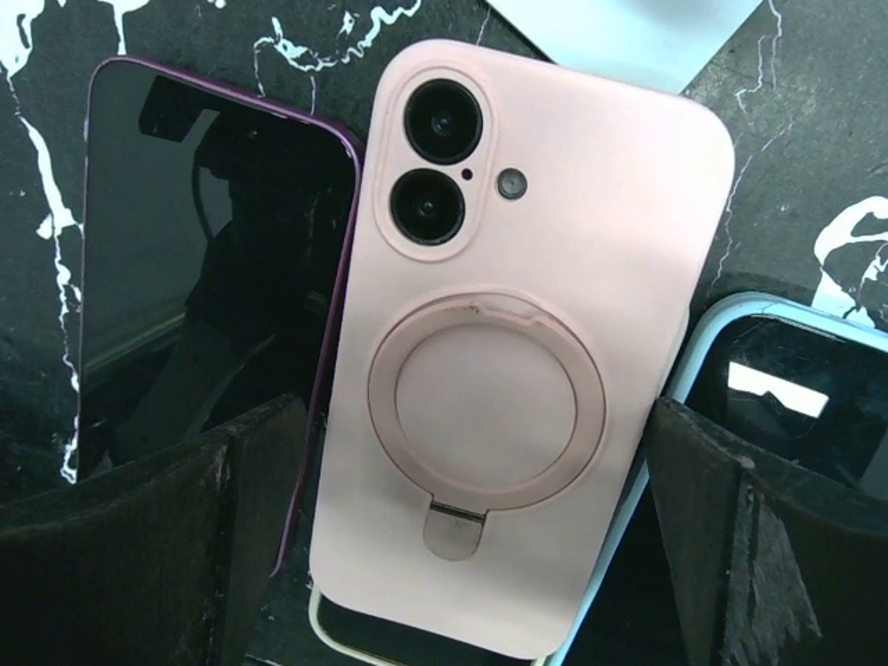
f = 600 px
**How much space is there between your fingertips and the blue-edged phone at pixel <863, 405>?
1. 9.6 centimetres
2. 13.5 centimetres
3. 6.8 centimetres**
1

